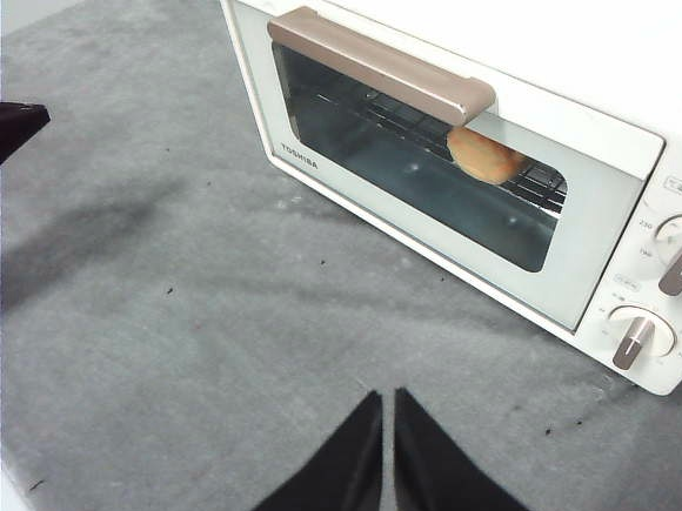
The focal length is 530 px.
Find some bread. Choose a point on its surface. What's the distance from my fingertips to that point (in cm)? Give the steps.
Where the fingertips would meet: pixel (389, 407), depth: about 12.3 cm
Bread: pixel (485, 156), depth: about 32.4 cm
Ahead = object depth - fingertip depth = 32.4 - 12.3 = 20.1 cm
Right of the fingertips: about 6.0 cm
Down from the fingertips: about -10.5 cm
Distance = sqrt(ahead^2 + right^2 + down^2) = sqrt(20.1^2 + 6.0^2 + (-10.5)^2) = 23.5 cm
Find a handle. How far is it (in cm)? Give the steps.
Position in the image: (382, 67)
Opposite edges: (371, 87), (388, 46)
Size in the image = sqrt((388 - 371)^2 + (87 - 46)^2) = 44 px
Real size: about 2.4 cm
Depth = focal length * real size / size in the image = 530 * 2.4 / 44 = 28.9 cm
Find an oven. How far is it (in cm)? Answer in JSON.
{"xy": [612, 253], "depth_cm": 27.8}
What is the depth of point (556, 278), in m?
0.32
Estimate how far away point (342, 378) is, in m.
0.37
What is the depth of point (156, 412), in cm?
36.4
